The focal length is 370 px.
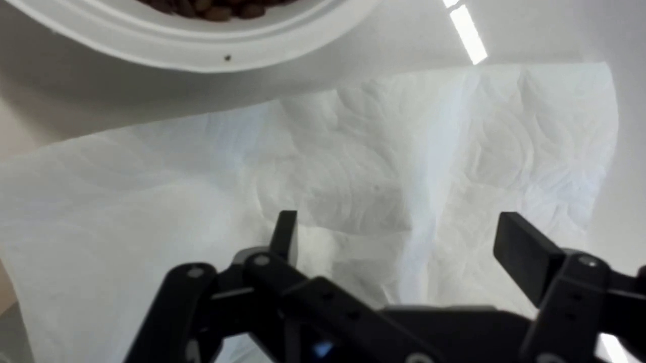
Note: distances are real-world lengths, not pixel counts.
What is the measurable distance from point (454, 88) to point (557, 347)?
12.9cm

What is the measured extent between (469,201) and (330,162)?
0.078m

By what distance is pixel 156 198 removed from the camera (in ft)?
0.524

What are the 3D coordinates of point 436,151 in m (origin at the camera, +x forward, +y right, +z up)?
(0.177, 0.054, 0.015)

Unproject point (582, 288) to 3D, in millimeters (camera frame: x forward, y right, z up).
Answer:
(92, 63, -26)

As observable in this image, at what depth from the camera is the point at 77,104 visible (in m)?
0.155

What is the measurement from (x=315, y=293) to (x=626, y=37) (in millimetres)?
220

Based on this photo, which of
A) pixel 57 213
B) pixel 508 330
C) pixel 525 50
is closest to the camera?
pixel 508 330

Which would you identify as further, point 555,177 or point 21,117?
point 555,177

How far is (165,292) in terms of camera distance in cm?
9.6

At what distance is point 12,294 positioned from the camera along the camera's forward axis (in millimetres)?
133

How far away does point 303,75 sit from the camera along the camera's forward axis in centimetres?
17.0

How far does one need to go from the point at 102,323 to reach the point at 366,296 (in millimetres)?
117

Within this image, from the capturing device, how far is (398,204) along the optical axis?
6.80 inches

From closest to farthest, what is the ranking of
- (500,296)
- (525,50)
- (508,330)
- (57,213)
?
(508,330) → (57,213) → (525,50) → (500,296)

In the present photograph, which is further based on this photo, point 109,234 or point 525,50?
point 525,50

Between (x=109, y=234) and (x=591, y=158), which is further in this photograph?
(x=591, y=158)

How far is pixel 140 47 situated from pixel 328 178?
9.3 centimetres

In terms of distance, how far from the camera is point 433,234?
0.625ft

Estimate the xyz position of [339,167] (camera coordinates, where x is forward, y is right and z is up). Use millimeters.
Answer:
(171, 7, 7)

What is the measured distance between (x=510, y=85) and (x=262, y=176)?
12.9cm

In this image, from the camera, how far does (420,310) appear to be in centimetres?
9.2

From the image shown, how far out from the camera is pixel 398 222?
174 mm
